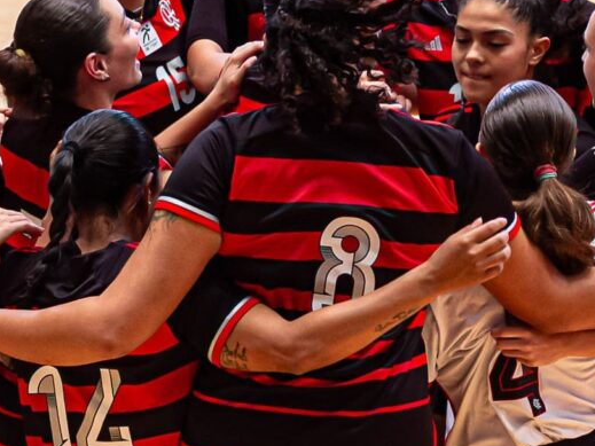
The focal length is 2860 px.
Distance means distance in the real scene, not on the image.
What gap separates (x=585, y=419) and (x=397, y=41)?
3.25ft

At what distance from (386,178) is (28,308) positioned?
766 millimetres

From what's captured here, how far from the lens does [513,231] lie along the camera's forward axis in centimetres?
538

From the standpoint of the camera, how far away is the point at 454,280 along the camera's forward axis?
5.09m

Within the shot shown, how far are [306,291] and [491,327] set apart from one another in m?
0.64

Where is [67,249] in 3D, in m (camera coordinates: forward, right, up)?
(5.53, -0.45, -0.05)

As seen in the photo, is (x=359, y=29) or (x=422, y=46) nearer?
(x=359, y=29)

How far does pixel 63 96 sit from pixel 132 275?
4.82 ft

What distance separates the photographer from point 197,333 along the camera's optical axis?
211 inches

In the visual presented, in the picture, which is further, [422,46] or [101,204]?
[422,46]

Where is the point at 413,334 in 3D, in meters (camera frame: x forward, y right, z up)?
(5.61, 0.23, -0.22)

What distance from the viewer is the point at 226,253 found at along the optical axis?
5.33m

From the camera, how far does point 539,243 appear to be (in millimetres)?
5595

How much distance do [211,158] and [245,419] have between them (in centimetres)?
54

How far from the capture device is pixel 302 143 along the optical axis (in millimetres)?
5242

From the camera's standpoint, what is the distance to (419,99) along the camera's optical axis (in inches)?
304

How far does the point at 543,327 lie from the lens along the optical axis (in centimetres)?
566

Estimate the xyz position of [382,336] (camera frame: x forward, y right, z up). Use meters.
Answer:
(5.46, 0.16, -0.22)

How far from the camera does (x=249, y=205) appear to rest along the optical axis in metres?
5.23

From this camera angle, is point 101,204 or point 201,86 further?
point 201,86

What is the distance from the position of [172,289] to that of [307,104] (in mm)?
420
